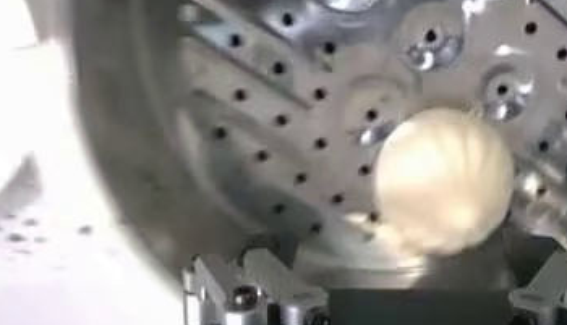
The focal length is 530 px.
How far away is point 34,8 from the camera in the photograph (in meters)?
0.386

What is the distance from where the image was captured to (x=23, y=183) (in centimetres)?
47.0

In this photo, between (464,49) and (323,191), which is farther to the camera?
(323,191)

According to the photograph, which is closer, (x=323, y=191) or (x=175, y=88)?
(x=175, y=88)

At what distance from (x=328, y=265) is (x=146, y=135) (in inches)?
5.00

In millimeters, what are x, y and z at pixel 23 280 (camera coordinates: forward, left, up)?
(517, 221, -101)

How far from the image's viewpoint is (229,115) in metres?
0.283

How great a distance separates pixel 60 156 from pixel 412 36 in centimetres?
31.6

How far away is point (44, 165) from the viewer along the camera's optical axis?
1.516ft

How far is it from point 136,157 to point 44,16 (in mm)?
202

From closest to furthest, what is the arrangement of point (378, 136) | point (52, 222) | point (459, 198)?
point (459, 198), point (378, 136), point (52, 222)

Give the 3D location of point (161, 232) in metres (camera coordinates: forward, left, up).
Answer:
(0.258, 0.054, -0.031)

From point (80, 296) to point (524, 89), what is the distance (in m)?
0.430

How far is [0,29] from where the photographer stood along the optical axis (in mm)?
393

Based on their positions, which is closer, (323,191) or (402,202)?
(402,202)

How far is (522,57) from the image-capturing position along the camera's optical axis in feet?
0.864

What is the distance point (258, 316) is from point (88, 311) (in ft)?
1.410

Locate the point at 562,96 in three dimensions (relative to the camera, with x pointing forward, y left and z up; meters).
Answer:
(0.273, -0.156, 0.036)

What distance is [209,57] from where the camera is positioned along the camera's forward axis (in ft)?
0.882

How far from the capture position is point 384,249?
0.318 metres

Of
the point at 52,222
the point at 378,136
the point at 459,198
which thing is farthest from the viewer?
the point at 52,222

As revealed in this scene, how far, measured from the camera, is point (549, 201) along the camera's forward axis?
30.3cm

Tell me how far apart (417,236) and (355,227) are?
0.166 feet
